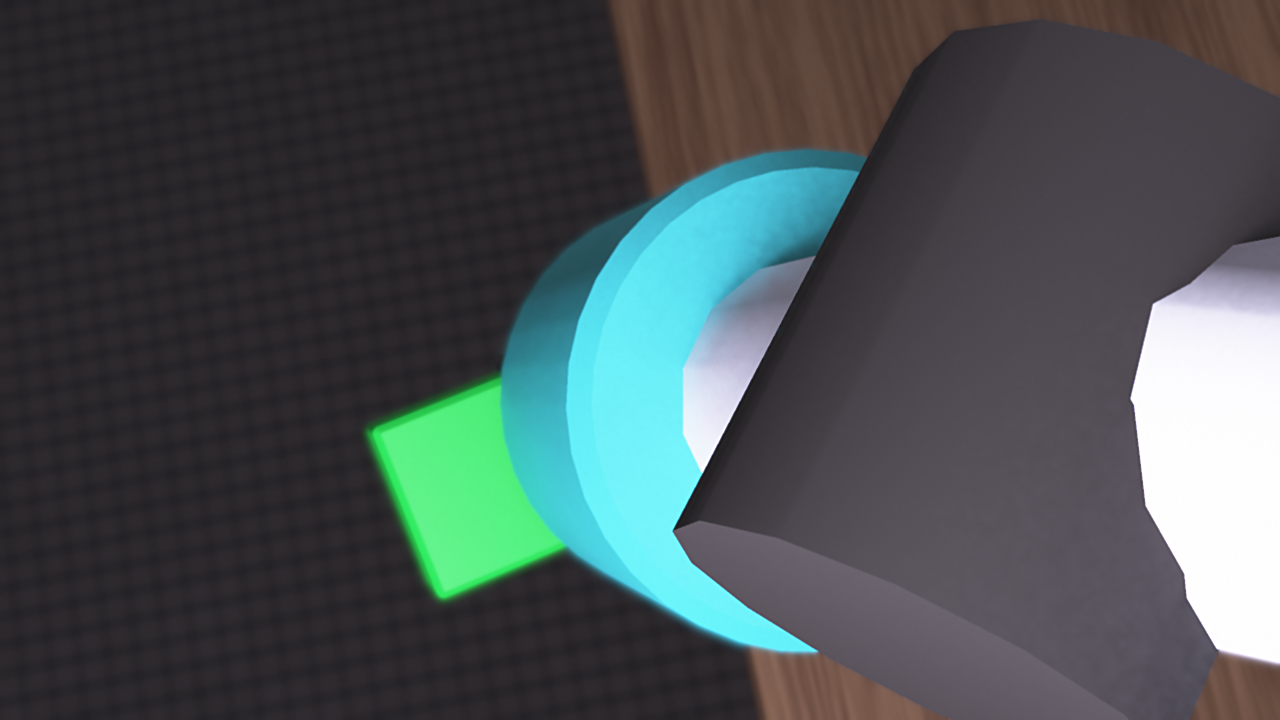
<question>The surface at <884, 110> is how far from the surface at <1269, 257>?</question>
<answer>20.9 inches</answer>
<question>What's the range from the camera to the surface at <884, 110>?</question>
<answer>26.7 inches</answer>
<question>Compare the depth of the surface at <1225, 329> and the surface at <623, 116>; which is closer to the camera?</question>
<answer>the surface at <1225, 329></answer>
<question>Say the depth of the surface at <115, 209>.</question>
<answer>56.9 inches</answer>
